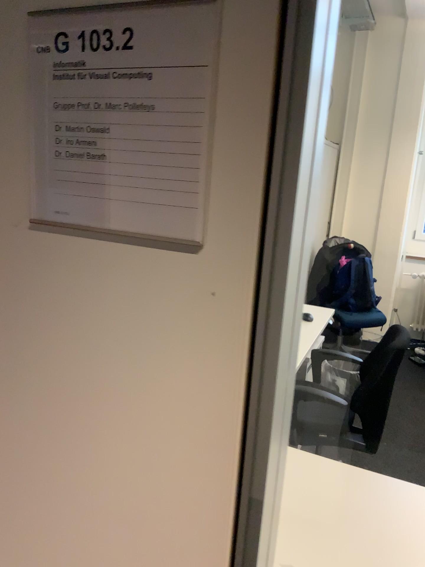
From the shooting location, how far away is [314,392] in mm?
2080

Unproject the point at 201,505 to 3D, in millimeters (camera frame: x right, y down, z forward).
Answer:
(-11, 244, 509)

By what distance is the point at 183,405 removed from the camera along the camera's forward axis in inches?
19.4

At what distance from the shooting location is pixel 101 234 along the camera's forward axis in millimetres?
504

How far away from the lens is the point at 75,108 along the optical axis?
0.49 metres

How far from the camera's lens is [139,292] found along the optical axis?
0.49 metres

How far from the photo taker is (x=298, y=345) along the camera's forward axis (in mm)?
1046

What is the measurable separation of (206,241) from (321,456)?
1.67 meters

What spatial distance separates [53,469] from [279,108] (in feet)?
1.63

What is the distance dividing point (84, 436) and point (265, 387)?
0.24 m

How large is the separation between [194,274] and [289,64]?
0.67 feet

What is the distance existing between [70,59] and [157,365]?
33 cm

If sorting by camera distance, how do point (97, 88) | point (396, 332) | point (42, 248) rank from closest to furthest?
point (97, 88) < point (42, 248) < point (396, 332)

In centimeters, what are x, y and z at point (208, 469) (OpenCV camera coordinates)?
(0, 20, 50)

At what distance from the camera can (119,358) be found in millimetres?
515

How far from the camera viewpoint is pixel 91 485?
1.87 feet

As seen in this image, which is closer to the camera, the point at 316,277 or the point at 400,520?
the point at 400,520

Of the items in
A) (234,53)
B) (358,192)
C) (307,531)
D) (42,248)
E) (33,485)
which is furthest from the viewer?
(358,192)

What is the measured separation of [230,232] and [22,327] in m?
0.30

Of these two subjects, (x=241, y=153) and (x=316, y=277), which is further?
(x=316, y=277)

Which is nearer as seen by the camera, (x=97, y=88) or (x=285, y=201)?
(x=285, y=201)

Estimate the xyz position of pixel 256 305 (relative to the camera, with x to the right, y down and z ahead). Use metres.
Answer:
(0.04, 0.03, 0.45)

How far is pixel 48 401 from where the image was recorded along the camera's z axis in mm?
574
